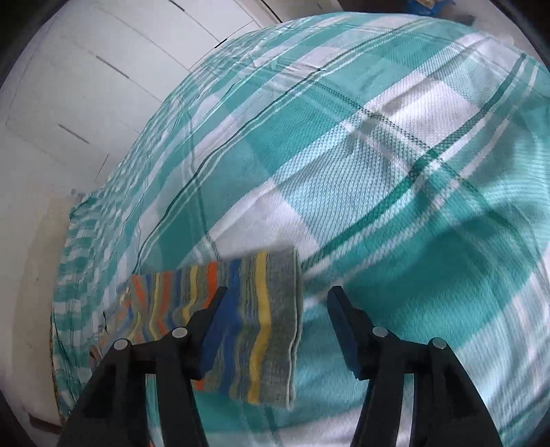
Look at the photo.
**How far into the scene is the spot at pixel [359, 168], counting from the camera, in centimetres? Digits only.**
12.6

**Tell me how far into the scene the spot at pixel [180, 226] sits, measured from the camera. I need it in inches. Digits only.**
8.9

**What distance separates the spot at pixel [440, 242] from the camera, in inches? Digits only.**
3.3

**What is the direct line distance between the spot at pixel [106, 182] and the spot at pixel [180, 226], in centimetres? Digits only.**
167.5

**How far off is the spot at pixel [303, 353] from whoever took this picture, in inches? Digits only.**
4.2

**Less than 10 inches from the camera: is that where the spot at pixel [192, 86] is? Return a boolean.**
false

